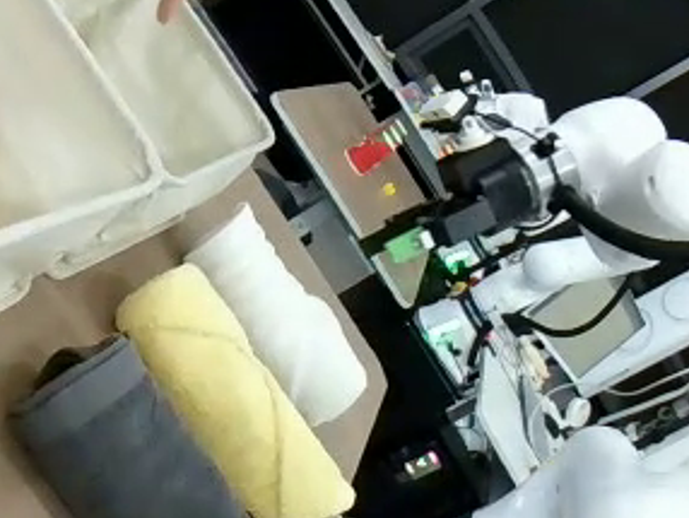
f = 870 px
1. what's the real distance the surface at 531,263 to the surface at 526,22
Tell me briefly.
I get 9.2 ft.
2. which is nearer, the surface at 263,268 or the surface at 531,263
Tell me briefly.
The surface at 263,268 is nearer.
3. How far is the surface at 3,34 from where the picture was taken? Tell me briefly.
About 1.7 ft.
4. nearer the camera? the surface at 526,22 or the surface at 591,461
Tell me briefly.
The surface at 591,461, it seems.
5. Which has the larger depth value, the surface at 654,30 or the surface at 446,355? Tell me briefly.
The surface at 654,30 lies farther out.
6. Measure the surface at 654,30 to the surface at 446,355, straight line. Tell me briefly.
I get 10.0 ft.
